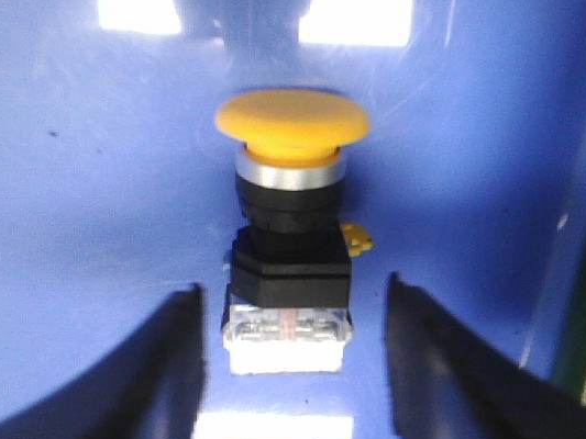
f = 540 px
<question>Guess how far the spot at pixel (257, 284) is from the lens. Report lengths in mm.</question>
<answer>138 mm.</answer>
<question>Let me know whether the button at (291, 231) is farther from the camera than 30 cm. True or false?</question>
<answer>False.</answer>
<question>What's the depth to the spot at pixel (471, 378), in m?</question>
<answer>0.086 m.</answer>
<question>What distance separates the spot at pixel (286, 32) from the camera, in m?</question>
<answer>0.137 m.</answer>
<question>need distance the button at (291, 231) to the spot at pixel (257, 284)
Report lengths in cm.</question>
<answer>1.7 cm.</answer>
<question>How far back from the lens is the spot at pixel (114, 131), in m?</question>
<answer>0.146 m.</answer>
